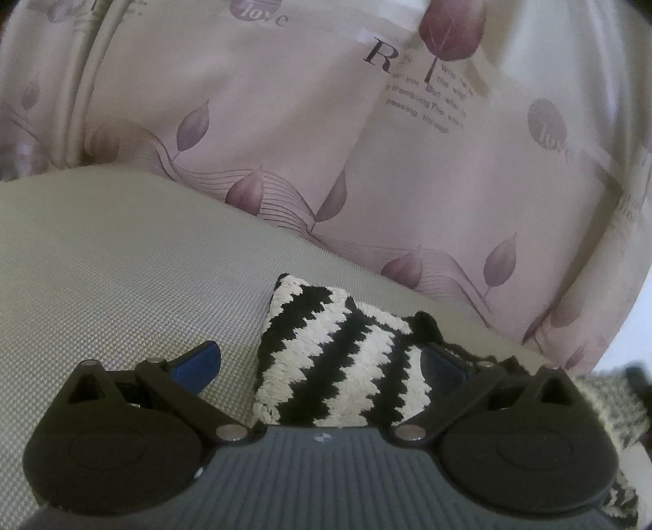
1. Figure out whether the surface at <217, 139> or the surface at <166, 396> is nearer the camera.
the surface at <166, 396>
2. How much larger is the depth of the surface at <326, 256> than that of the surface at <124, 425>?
14.6 inches
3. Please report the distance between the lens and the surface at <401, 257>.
17.5 inches
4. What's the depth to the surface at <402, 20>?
11.7 inches
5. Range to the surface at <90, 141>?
15.1 inches
